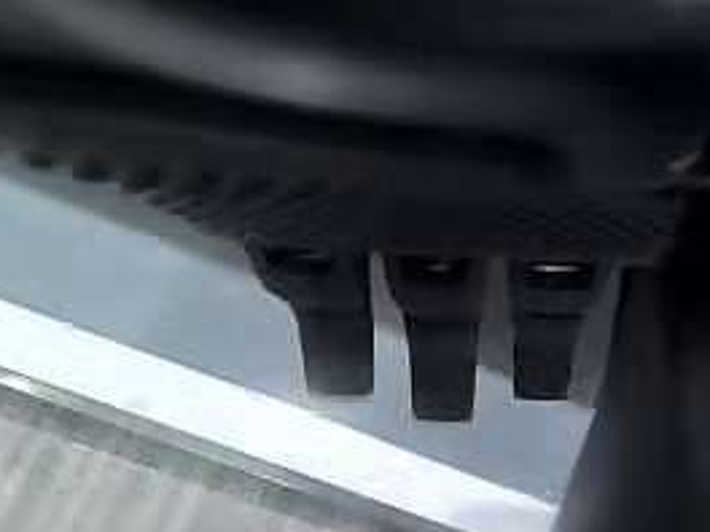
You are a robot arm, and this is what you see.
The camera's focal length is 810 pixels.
> Does point [302, 162] lie farther from the camera than point [47, 530]?
Nope
> Find the depth of point [324, 178]. (Unit: m)
Approximately 0.072 m.
> Please give distance of point [324, 178] from point [563, 170]. (Unit: m)
It comes to 0.020 m.
> Please verify whether the lens is less than 0.03 m from point [528, 175].
Nope
